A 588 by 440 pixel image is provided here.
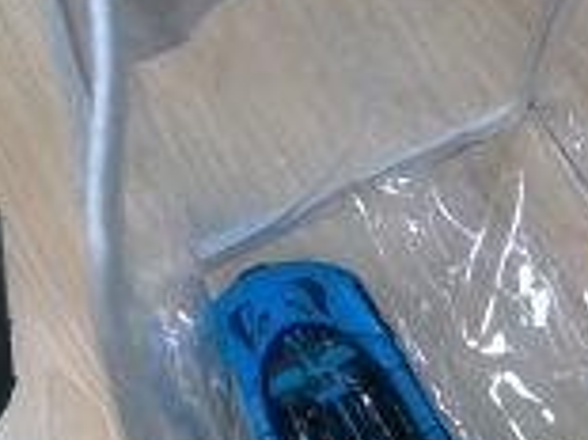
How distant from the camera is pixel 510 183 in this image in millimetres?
363

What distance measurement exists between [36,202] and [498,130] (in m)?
0.207

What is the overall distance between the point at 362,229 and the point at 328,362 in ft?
0.238

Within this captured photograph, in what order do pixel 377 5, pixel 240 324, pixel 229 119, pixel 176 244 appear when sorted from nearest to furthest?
pixel 240 324
pixel 176 244
pixel 229 119
pixel 377 5

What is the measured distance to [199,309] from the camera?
0.326 meters

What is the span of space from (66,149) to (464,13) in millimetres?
201

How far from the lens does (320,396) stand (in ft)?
0.949

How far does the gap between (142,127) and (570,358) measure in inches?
8.11

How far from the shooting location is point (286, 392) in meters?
0.293

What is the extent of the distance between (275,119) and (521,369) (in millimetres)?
151

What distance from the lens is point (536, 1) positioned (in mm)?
411

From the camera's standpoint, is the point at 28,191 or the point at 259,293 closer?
the point at 259,293

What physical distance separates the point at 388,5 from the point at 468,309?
16.0cm

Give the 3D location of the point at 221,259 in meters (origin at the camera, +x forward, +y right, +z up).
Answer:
(0.343, -0.030, -0.017)

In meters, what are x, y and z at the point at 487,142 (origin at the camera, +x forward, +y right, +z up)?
(0.372, 0.085, 0.034)

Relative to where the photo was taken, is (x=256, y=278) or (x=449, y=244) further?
(x=449, y=244)

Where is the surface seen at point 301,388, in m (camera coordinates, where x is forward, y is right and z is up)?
(0.293, 0.002, -0.060)

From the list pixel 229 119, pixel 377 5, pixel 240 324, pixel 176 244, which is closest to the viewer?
pixel 240 324

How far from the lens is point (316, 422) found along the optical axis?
0.935ft

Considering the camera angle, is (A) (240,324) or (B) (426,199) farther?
(B) (426,199)

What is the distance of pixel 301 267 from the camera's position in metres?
0.322

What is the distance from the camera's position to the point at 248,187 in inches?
14.18

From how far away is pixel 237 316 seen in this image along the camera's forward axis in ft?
1.023
